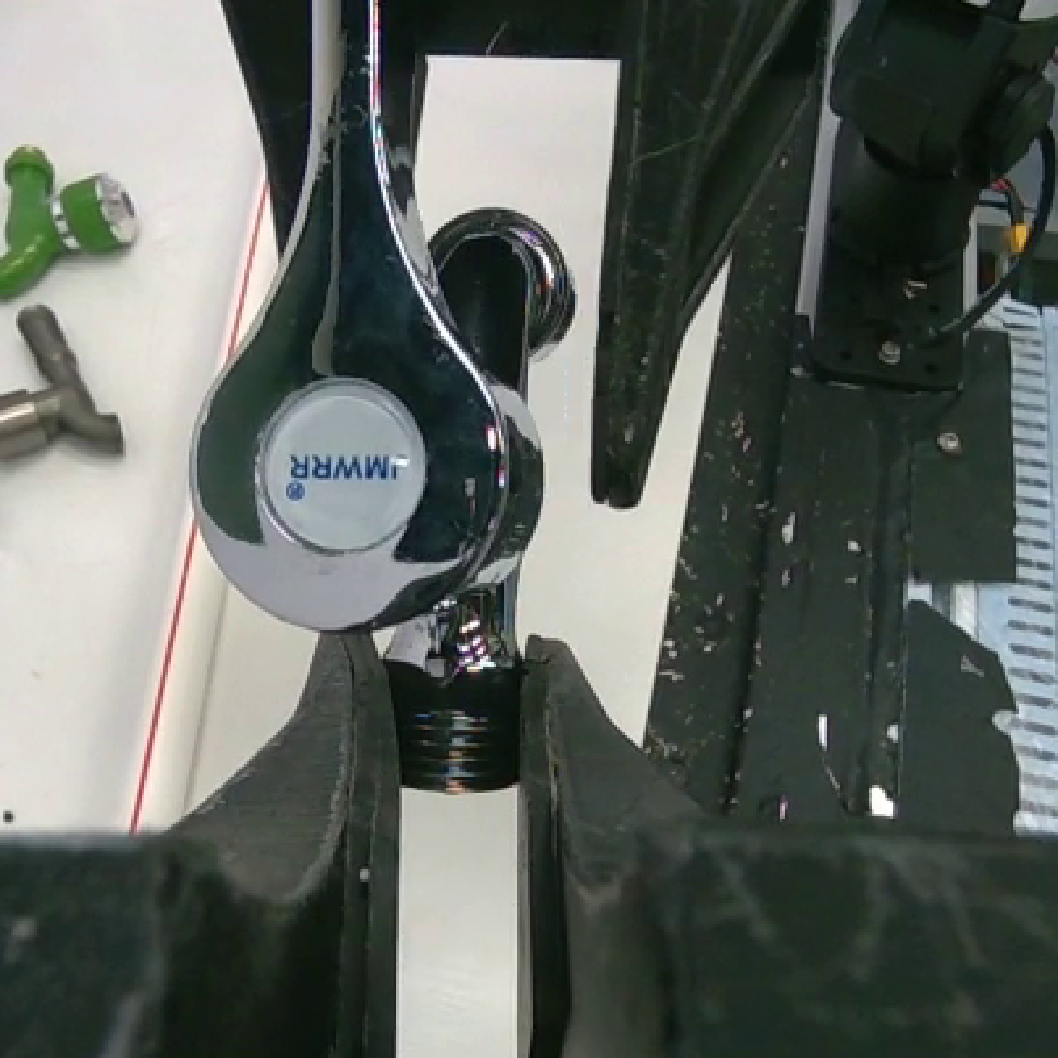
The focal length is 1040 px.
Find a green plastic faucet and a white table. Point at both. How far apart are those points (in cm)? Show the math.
Green plastic faucet: at (61, 216), depth ~ 54.9 cm
White table: at (35, 683), depth ~ 43.2 cm
Difference in the image plane ~ 23.6 cm
Depth difference = 54.9 - 43.2 = 11.7 cm
Distance = sqrt(difference in the image plane**2 + depth difference**2) = sqrt(23.6**2 + 11.7**2) = 26.3 cm
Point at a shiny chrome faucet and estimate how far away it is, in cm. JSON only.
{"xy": [363, 460], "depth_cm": 10.6}
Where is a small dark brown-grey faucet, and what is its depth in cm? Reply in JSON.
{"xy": [30, 421], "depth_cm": 48.2}
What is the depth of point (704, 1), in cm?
10.6
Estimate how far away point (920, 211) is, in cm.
48.7
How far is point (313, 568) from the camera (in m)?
0.11
